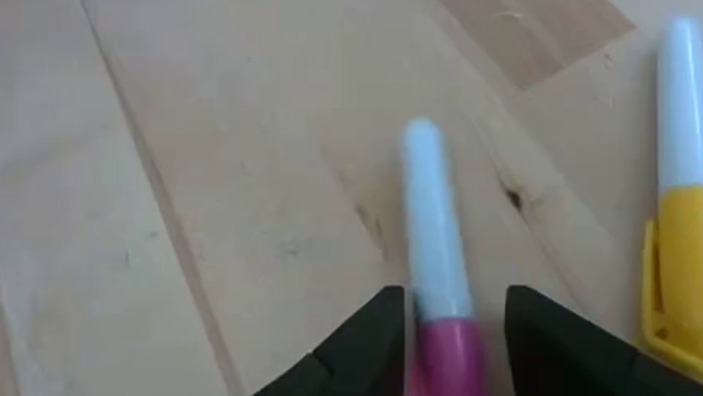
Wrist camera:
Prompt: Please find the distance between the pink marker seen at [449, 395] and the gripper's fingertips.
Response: 0.02m

